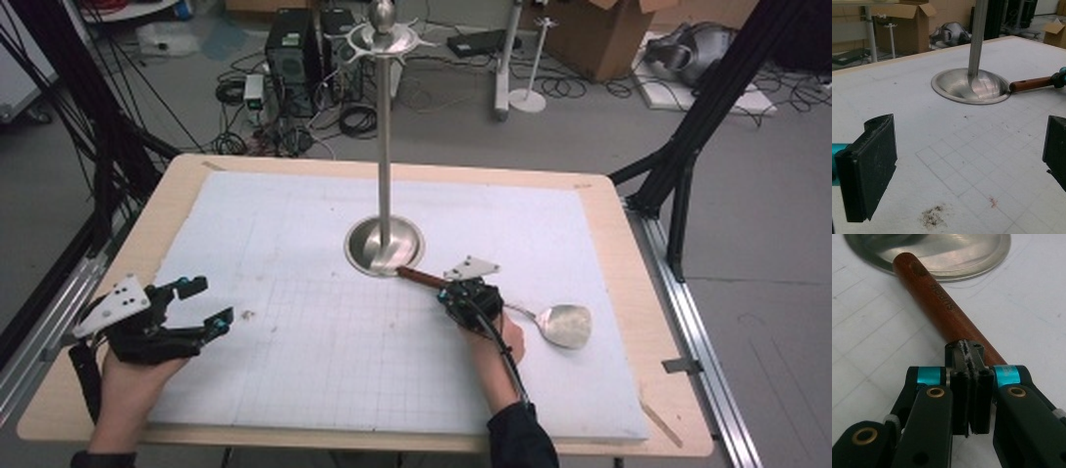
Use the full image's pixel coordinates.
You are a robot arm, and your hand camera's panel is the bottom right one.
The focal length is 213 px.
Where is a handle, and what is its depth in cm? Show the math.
Location: (937, 296)
Opposite edges: (934, 324), (956, 305)
Span in pixels = sqrt((956 - 934)**2 + (324 - 305)**2) = 29 px
Physical span ~ 1.5 cm
Distance = focal length * physical span / span in pixels = 213 * 1.5 / 29 = 11.0 cm
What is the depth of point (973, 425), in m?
0.078
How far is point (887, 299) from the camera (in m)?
0.141
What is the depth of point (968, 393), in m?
0.075
